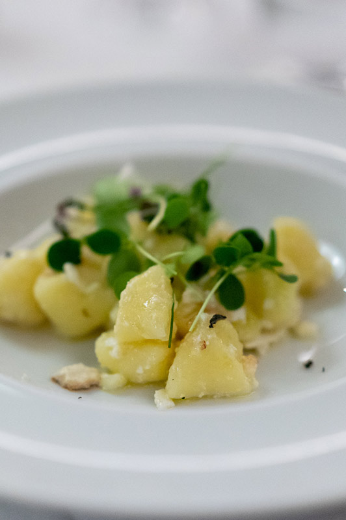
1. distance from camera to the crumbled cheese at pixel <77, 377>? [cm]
26.4
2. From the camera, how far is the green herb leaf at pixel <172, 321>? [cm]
25.2
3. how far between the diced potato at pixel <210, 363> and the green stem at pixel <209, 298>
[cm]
2.5
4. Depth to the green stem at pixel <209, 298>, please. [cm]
26.5
